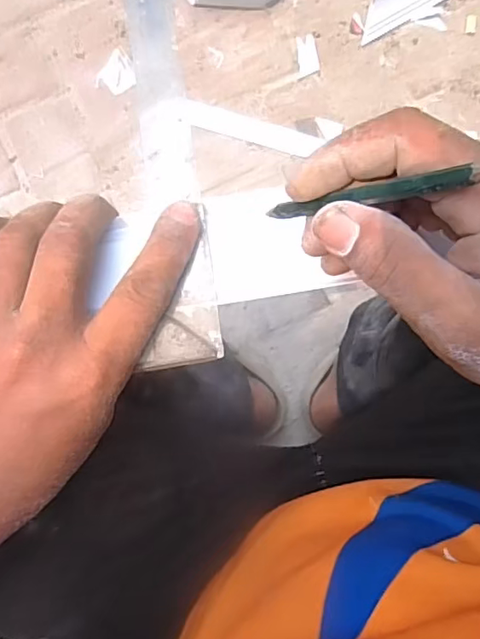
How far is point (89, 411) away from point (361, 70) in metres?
0.688

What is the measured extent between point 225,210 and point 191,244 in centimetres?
3.1

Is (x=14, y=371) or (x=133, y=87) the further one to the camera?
(x=133, y=87)

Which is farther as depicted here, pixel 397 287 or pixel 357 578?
pixel 357 578

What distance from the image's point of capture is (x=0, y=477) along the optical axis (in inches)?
9.22

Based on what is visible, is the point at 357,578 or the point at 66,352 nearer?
the point at 66,352

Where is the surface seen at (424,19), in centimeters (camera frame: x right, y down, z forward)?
(25.9, -42.2, 76.0)

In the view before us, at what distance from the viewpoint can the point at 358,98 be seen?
761mm

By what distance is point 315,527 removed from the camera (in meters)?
0.374

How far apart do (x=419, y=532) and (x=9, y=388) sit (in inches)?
10.50

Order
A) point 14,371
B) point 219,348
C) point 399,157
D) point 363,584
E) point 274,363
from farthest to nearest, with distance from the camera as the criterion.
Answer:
point 274,363 → point 363,584 → point 219,348 → point 14,371 → point 399,157

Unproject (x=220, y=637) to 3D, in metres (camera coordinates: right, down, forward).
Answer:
(-0.011, 0.183, 0.323)

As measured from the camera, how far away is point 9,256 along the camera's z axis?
244 millimetres

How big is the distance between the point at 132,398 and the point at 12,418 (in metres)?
0.196

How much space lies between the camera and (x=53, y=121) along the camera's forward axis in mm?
766

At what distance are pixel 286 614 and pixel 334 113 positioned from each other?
2.126 feet

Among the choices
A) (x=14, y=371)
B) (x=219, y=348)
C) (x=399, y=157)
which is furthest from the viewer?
(x=219, y=348)

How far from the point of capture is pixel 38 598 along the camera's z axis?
0.333 metres

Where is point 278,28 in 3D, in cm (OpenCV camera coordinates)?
(5.4, -40.7, 76.4)

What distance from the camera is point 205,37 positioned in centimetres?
76.6

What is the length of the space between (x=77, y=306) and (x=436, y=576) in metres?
0.251

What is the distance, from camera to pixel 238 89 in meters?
0.761

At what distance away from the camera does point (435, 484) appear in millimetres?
391
